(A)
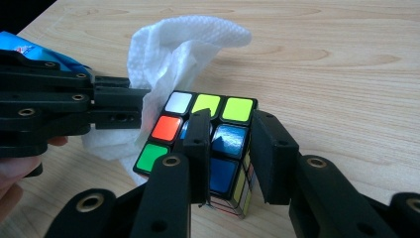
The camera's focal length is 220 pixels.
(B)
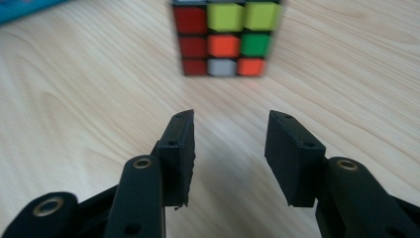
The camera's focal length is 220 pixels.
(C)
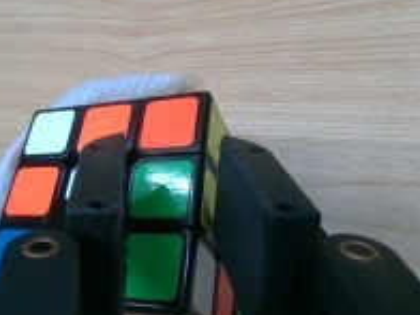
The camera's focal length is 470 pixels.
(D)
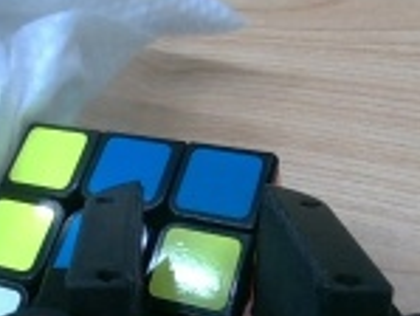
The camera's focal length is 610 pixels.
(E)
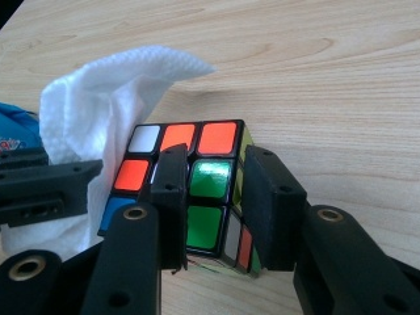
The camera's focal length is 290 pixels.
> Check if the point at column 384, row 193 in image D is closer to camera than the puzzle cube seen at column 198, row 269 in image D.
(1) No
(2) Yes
(1) No
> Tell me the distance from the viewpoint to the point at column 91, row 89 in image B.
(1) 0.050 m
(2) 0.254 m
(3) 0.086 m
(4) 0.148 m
(4) 0.148 m
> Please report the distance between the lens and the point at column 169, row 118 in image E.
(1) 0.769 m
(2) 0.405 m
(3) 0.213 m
(3) 0.213 m
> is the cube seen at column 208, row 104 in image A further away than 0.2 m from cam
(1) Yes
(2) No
(2) No
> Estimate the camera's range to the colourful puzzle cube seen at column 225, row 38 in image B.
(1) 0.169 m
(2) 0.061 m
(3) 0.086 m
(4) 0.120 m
(4) 0.120 m
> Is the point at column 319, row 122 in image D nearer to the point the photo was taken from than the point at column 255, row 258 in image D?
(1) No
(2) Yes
(1) No
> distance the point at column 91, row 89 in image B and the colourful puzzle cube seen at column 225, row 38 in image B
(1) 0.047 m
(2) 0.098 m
(2) 0.098 m
